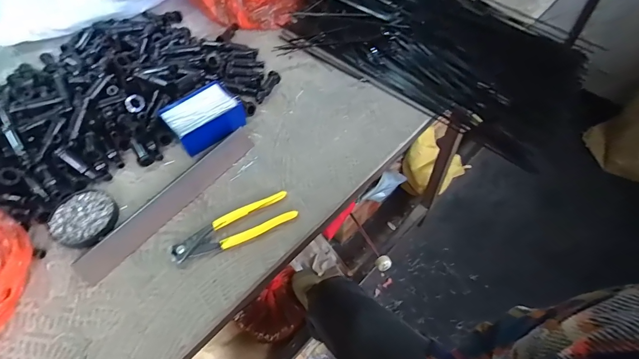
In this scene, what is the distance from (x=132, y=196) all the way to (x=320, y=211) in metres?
0.276

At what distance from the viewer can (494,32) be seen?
2.202 ft

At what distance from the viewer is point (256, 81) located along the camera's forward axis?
0.642 meters

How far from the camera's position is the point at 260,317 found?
1.057 m

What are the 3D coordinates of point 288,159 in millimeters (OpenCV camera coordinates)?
(-48, -31, 560)

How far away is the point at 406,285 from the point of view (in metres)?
1.213

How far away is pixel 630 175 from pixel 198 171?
57.44 inches

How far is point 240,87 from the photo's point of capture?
629 millimetres

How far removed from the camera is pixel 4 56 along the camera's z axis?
73.8 cm

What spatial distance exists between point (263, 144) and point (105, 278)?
0.918ft

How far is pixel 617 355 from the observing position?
221mm

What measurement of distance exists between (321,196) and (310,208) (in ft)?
0.084

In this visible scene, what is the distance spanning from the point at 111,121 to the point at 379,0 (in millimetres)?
531

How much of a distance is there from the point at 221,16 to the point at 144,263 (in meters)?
0.550

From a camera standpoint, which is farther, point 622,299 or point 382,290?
point 382,290

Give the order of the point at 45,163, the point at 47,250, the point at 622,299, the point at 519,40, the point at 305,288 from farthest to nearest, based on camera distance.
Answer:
the point at 305,288, the point at 519,40, the point at 45,163, the point at 47,250, the point at 622,299

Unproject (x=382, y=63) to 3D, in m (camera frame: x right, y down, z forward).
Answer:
(0.115, -0.213, 0.665)

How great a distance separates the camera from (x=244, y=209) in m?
0.496

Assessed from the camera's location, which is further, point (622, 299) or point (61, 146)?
point (61, 146)

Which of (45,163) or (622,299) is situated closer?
(622,299)

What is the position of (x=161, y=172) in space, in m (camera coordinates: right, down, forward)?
(-0.241, -0.011, 0.557)

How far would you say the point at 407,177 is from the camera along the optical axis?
4.157 ft

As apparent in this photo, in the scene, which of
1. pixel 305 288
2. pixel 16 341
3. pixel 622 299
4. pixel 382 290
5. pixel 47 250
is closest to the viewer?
pixel 622 299
